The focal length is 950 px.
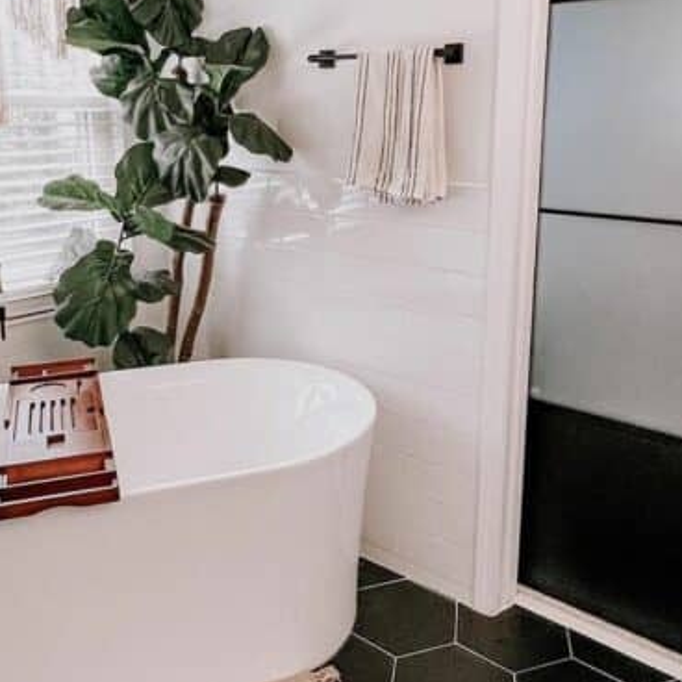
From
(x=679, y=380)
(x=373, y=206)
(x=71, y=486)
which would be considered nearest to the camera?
(x=71, y=486)

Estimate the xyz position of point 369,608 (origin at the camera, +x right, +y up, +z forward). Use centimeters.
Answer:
(9, -82, 286)

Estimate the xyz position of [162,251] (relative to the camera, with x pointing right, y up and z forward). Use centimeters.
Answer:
(-69, 34, 368)

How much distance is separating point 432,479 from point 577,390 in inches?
21.1

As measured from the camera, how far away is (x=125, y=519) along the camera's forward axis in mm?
2124

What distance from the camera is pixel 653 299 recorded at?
2.48m

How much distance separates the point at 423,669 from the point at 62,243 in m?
1.97

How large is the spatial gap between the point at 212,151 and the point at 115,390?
808 millimetres

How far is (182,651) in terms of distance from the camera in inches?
90.5

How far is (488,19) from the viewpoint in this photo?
2.56 meters

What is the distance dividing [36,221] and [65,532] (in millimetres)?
1639

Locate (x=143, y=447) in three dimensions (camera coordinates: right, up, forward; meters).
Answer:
(-0.63, -0.35, 3.01)

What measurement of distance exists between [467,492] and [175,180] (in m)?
1.33

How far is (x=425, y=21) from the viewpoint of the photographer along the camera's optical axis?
2.71m

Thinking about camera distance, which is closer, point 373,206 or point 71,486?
point 71,486

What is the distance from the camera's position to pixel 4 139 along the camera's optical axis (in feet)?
10.7

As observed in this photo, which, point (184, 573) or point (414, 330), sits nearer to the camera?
point (184, 573)

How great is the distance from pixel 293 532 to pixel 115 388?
2.90ft

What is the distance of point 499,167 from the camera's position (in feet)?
8.45

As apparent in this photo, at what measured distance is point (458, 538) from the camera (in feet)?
9.44

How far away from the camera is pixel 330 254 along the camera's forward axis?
3082 mm

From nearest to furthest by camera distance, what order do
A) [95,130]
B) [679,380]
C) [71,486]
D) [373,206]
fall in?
[71,486] → [679,380] → [373,206] → [95,130]

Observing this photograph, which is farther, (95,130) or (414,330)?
(95,130)
